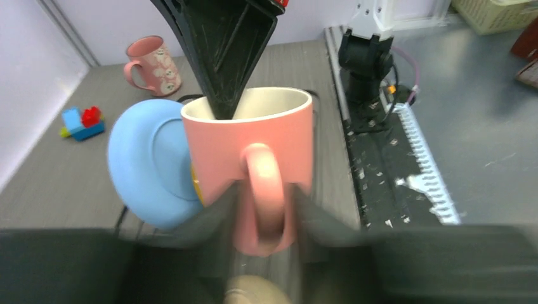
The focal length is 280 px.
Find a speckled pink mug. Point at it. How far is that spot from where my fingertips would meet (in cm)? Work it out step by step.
Where the fingertips would meet: at (263, 186), depth ≈ 14.9 cm
Speckled pink mug: at (148, 53), depth ≈ 59.0 cm
Forward = object depth - fingertip depth = 59.0 - 14.9 = 44.1 cm
Right of the fingertips ≈ -25.7 cm
Down from the fingertips ≈ -23.3 cm
Total distance = sqrt(forward^2 + right^2 + down^2) = sqrt(44.1^2 + (-25.7)^2 + (-23.3)^2) = 56.1 cm
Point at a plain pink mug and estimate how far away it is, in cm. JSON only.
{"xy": [252, 148], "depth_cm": 13.7}
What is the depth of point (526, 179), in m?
0.41
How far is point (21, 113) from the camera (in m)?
0.64
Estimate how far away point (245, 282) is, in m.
0.31
